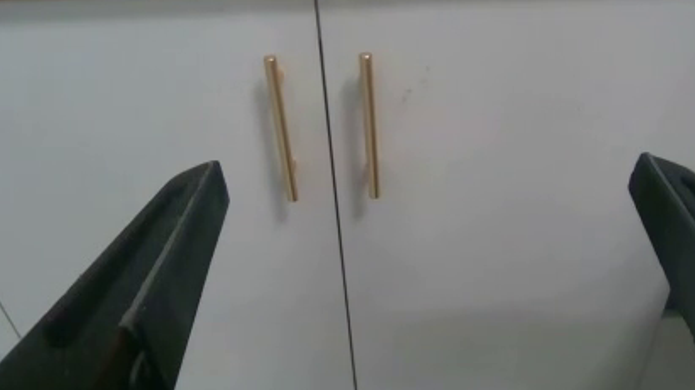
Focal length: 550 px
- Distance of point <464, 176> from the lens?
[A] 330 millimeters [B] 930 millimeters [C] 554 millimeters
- [C]
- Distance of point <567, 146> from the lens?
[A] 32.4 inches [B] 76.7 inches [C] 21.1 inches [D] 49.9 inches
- [C]
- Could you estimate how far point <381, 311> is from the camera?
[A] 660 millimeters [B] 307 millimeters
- [A]
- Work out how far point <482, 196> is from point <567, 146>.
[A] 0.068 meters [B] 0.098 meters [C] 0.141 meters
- [B]
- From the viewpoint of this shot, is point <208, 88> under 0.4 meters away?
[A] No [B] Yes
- [A]
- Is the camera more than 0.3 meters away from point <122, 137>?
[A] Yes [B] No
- [A]
